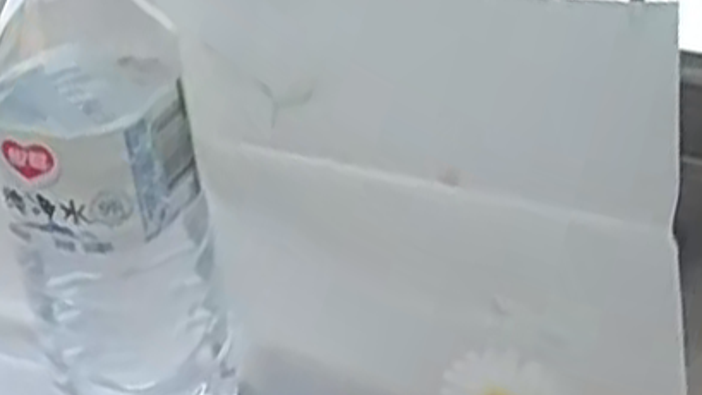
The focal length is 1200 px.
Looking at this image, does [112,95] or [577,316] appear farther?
[112,95]

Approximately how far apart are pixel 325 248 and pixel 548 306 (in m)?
0.083

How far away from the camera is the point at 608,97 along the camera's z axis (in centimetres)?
40.2

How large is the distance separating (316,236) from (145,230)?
2.60 inches

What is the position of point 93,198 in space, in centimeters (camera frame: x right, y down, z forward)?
(-8.2, 0.0, 38.0)

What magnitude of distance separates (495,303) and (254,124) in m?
0.101

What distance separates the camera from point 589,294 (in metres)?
0.381

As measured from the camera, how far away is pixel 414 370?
0.441 metres

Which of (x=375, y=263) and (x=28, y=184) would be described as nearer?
(x=28, y=184)

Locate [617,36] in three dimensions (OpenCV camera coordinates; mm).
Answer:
(78, -47, 351)

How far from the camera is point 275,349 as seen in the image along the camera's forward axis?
1.535ft

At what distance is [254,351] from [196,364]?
0.077 ft

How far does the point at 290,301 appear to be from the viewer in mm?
452

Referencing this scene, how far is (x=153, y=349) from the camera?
468 millimetres

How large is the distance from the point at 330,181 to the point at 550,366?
0.318 feet

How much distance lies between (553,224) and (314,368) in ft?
0.448

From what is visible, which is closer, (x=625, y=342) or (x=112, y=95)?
(x=625, y=342)

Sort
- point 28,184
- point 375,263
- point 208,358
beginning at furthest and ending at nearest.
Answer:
point 208,358, point 375,263, point 28,184

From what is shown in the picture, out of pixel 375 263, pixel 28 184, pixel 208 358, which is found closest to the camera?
pixel 28 184

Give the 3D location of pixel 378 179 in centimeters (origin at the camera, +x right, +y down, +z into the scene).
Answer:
(0.9, -0.6, 39.2)

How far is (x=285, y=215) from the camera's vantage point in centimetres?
42.8

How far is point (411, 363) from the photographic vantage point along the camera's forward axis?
44.1cm

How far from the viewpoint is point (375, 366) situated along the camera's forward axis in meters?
0.452
